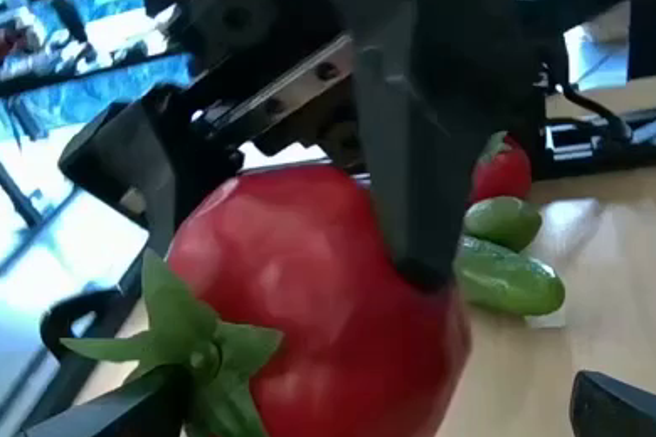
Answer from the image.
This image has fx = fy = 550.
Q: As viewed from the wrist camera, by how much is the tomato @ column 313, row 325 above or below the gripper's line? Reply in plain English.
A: Move 1.8 centimetres up.
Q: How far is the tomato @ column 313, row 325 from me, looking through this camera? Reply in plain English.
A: Looks like 9.5 centimetres.
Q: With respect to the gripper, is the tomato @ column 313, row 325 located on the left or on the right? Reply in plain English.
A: Hmm, left.
